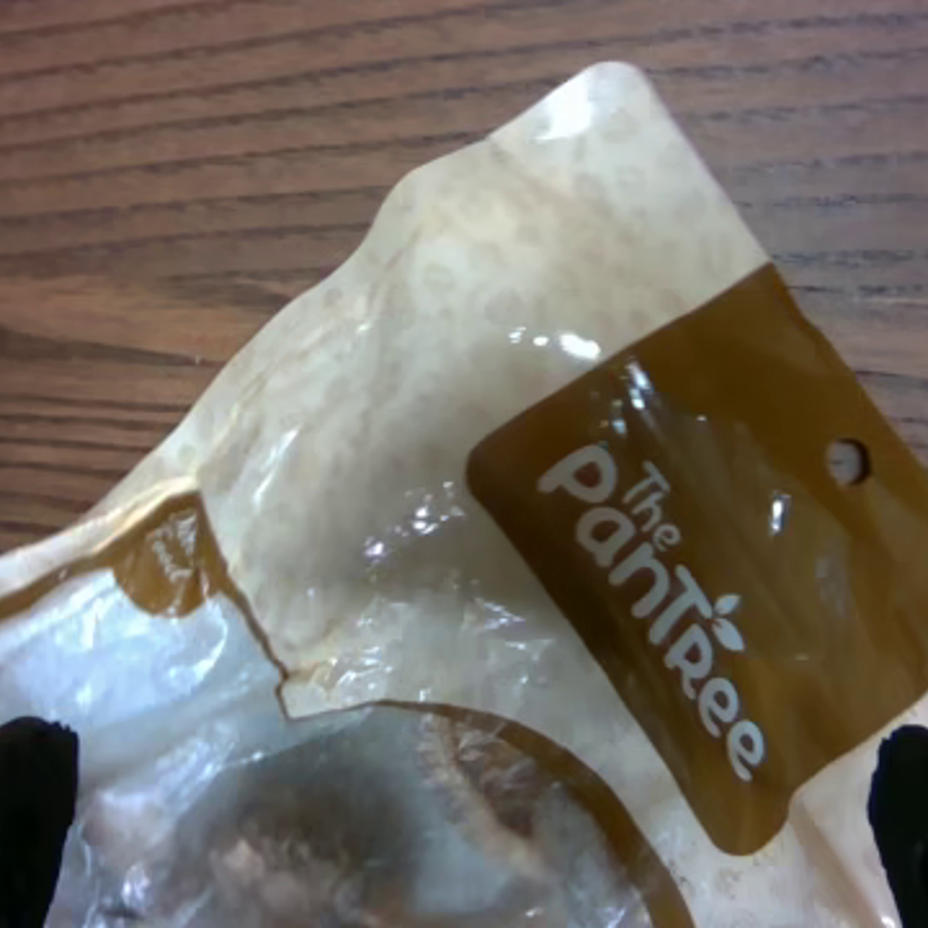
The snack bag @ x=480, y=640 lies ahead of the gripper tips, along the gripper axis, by 1.9 in.
